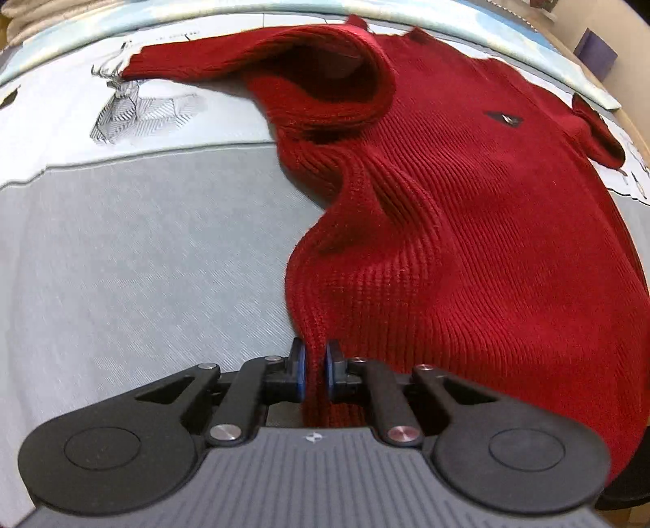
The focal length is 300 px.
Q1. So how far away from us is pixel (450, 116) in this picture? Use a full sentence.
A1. Pixel (450, 116) has a depth from the camera of 0.258 m.

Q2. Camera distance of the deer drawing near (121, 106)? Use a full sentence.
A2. The camera depth at the deer drawing near (121, 106) is 0.240 m.

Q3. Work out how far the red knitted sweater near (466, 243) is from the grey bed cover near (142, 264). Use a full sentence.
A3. Measured point to point, the red knitted sweater near (466, 243) and the grey bed cover near (142, 264) are 0.232 m apart.

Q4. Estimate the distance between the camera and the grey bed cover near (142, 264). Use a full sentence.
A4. From where the picture was taken, the grey bed cover near (142, 264) is about 0.184 m away.

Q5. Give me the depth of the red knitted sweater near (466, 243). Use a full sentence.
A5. In camera coordinates, the red knitted sweater near (466, 243) has a depth of 0.202 m.

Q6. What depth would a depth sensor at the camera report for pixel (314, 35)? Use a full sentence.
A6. The camera is separated from pixel (314, 35) by 0.197 m.

